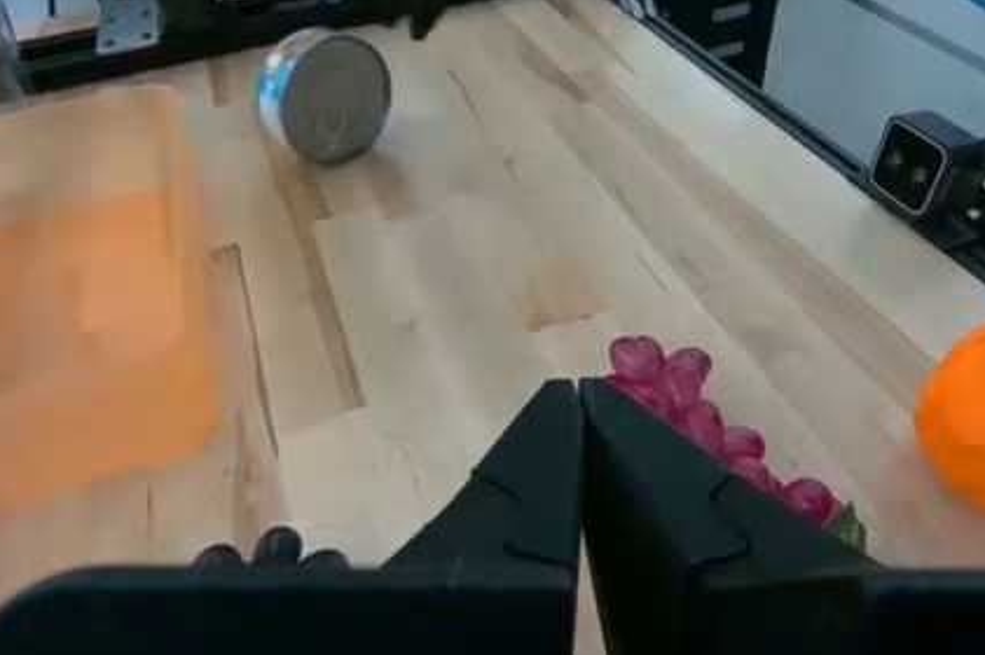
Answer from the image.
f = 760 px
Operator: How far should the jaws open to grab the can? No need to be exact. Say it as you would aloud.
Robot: Eighty-four millimetres.
